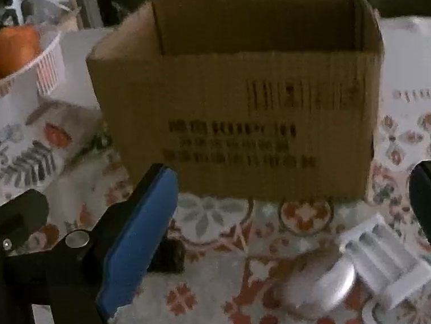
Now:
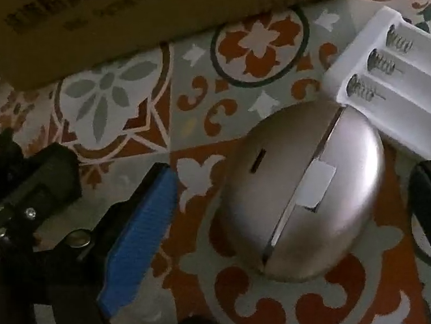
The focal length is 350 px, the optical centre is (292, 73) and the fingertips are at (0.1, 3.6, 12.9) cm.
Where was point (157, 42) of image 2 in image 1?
[246, 196]
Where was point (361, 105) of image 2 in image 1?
[350, 254]
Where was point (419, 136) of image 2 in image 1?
[371, 276]
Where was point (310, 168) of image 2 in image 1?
[321, 278]
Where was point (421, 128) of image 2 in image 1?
[373, 274]
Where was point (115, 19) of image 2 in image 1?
[229, 177]
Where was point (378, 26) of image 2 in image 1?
[369, 223]
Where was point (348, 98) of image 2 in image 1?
[345, 249]
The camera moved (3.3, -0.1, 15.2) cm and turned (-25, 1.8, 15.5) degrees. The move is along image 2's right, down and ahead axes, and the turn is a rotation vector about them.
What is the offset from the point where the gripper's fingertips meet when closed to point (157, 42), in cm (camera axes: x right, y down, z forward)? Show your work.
In image 1: (246, 196)
Lens distortion: too large to triangulate
Depth by eye ≈ 17.4 cm
Right of the camera ≈ -7.1 cm
Down from the camera ≈ -1.6 cm
Offset = (right, down, depth) - fingertips = (-7.1, -1.6, 17.4) - (0.1, 3.6, 12.9) = (-7.2, -5.2, 4.5) cm
Between the fingers? no
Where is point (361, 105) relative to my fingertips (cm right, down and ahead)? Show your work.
In image 1: (350, 254)
Lens distortion: too large to triangulate
Depth by eye ≈ 12.6 cm
Right of the camera = (x - centre x) × depth / focal length = (361 - 292) × 12.6 / 350 = 2.5 cm
Down from the camera = (y - centre y) × depth / focal length = (105 - 73) × 12.6 / 350 = 1.2 cm
Offset = (right, down, depth) - fingertips = (2.5, 1.2, 12.6) - (0.1, 3.6, 12.9) = (2.4, -2.4, -0.3) cm
Between the fingers? no
